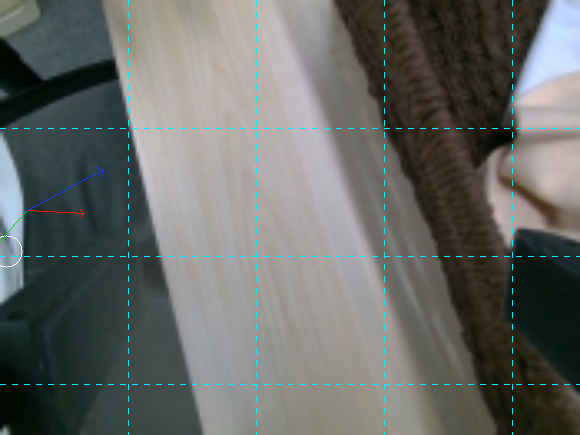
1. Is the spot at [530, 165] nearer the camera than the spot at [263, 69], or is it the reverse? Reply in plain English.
In this photo, of the spot at [530, 165] and the spot at [263, 69], the one closer to the camera is the spot at [530, 165].
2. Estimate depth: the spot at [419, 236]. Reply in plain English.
Seen from the camera, the spot at [419, 236] lies at a depth of 23.2 cm.
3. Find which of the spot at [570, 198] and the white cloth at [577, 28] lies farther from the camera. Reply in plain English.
Checking the spot at [570, 198] against the white cloth at [577, 28], the farther from the camera turns out to be the white cloth at [577, 28].
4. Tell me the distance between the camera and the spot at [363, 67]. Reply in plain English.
Along the camera's viewing axis, the spot at [363, 67] is 25.1 cm out.
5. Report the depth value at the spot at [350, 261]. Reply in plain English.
From the viewpoint of this photo, the spot at [350, 261] is 23.7 cm away.
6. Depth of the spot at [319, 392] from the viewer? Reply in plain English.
The spot at [319, 392] lies at roughly 23.0 cm from the camera.
